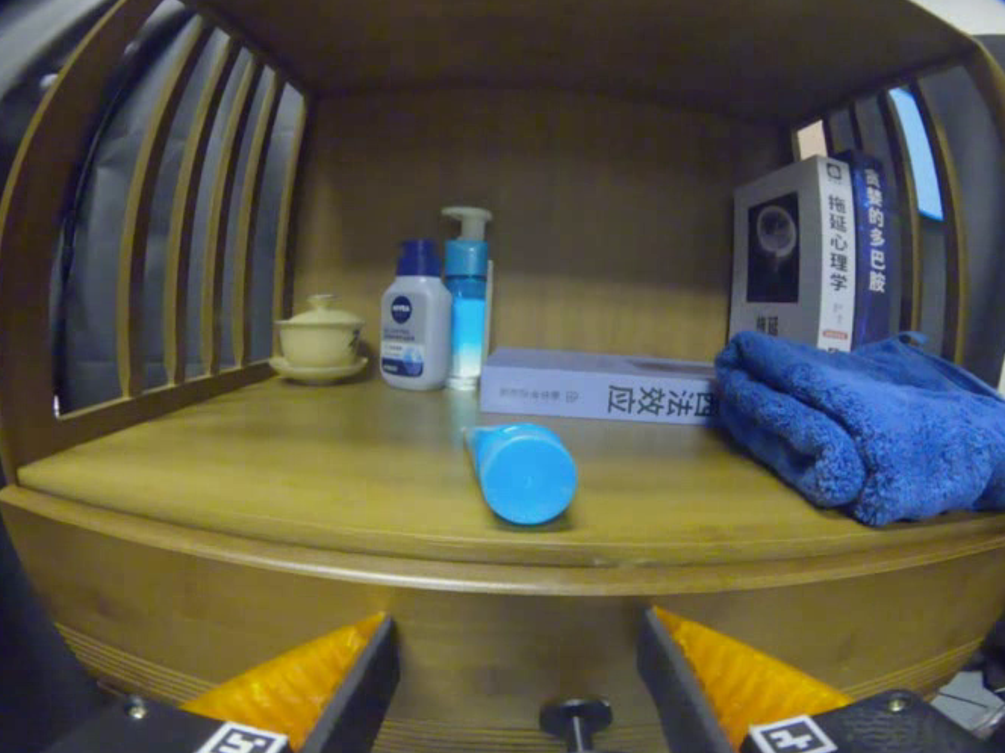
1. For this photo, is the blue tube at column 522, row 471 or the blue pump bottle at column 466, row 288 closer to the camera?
the blue tube
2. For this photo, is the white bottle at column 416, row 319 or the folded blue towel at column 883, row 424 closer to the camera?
the folded blue towel
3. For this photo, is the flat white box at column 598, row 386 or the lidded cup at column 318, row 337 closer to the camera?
the flat white box
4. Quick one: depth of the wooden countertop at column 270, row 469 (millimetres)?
197 millimetres
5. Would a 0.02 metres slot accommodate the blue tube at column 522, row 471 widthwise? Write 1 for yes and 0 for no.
0
